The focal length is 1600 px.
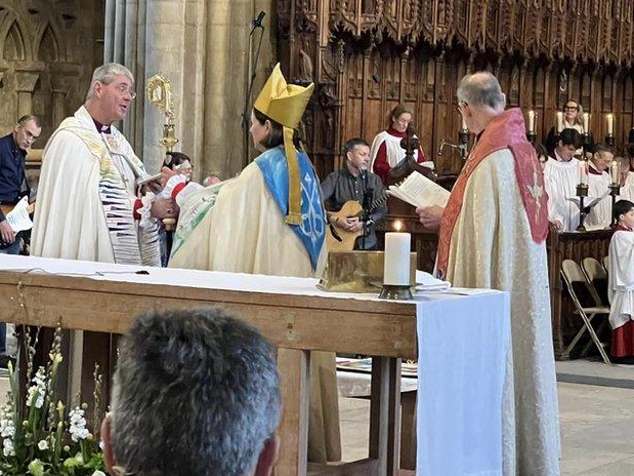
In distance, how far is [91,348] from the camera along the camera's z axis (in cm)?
710

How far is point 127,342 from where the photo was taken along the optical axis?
2.23m

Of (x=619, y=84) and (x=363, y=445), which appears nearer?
(x=363, y=445)

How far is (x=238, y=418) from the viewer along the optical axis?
7.04 ft

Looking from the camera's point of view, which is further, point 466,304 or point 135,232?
point 135,232

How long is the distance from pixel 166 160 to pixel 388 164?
3.23 meters

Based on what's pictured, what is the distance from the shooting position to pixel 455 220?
264 inches

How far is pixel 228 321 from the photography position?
2235mm

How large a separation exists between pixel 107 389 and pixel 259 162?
120 centimetres

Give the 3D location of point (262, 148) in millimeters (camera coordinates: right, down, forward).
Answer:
(-237, -391, 6967)

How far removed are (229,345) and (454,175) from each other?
11.3 metres

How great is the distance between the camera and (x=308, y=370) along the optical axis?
584 centimetres

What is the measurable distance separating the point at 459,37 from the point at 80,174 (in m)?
8.94

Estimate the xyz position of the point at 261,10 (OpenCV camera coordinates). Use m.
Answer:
(-0.50, -2.06, 14.47)

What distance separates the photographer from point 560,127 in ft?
56.9

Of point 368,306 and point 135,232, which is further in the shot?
point 135,232

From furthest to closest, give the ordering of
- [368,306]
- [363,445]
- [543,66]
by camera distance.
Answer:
[543,66] > [363,445] > [368,306]

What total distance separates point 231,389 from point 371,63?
1307 centimetres

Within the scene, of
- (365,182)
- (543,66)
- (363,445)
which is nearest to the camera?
(363,445)

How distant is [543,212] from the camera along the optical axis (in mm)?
6790

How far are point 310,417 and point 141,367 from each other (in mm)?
4514

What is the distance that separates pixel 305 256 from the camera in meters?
6.95

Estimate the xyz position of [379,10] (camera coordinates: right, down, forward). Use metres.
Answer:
(0.57, -2.08, 14.66)
